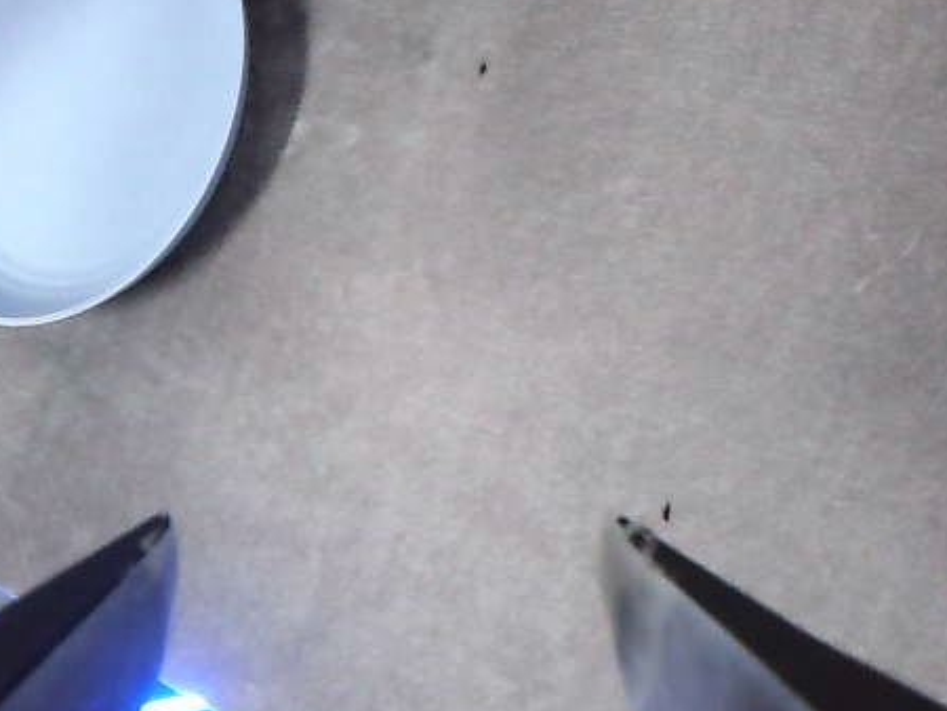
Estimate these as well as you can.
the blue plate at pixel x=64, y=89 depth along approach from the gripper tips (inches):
12.7
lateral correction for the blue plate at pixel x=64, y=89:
left
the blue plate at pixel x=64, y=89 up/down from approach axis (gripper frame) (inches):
up 1.2
